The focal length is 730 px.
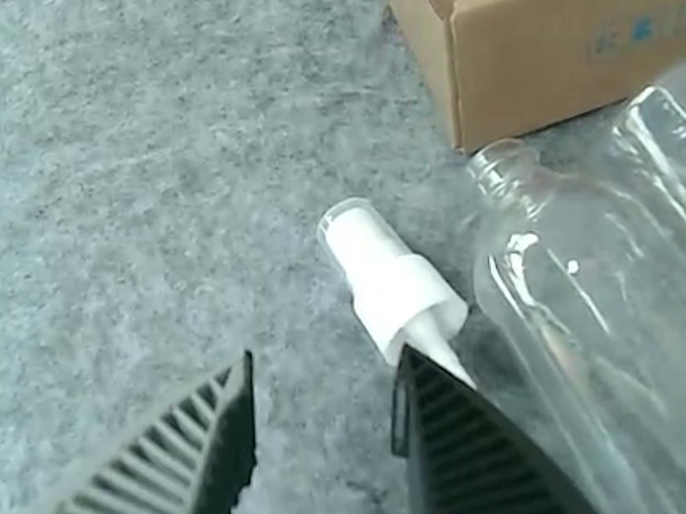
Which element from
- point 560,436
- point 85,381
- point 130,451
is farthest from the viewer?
point 85,381

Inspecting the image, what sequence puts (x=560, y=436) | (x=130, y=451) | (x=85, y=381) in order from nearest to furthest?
(x=130, y=451), (x=560, y=436), (x=85, y=381)

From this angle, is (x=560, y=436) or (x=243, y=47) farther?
(x=243, y=47)

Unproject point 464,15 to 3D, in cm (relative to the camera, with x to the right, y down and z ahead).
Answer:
(2.6, -5.2, 15.9)

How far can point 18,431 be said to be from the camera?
0.687 feet

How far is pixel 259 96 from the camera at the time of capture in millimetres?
243

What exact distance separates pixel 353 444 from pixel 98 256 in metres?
0.104

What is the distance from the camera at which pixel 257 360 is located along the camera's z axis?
197 millimetres

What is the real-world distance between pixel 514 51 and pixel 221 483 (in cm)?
12.0

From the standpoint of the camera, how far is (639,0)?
0.165 m

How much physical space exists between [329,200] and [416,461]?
12.2 centimetres

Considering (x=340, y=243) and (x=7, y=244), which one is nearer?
(x=340, y=243)

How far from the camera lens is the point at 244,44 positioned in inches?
10.08

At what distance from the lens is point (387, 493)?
0.173 m

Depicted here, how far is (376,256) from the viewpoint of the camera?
17.9 centimetres

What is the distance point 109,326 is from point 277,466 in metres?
0.071

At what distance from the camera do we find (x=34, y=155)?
0.257 metres

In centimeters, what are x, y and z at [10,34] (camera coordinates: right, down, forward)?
(-13.3, -8.9, 29.2)

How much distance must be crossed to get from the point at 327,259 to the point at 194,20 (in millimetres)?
118

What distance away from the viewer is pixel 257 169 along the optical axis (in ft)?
0.751

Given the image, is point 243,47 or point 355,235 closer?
point 355,235

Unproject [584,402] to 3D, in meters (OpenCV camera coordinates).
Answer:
(0.054, 0.032, 0.165)

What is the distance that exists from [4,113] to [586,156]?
206 millimetres
